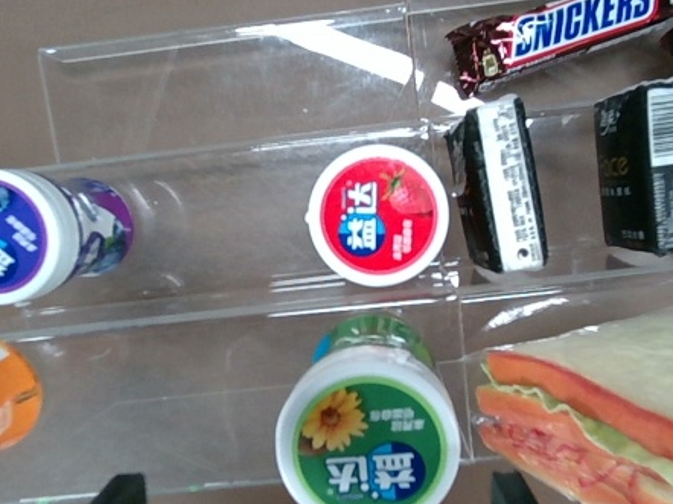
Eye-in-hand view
Should the end effector go left or right so it's aligned with the green gum at pixel 367,439? I'm going with right.
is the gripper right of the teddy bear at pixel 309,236 I don't see the teddy bear anywhere in the frame.
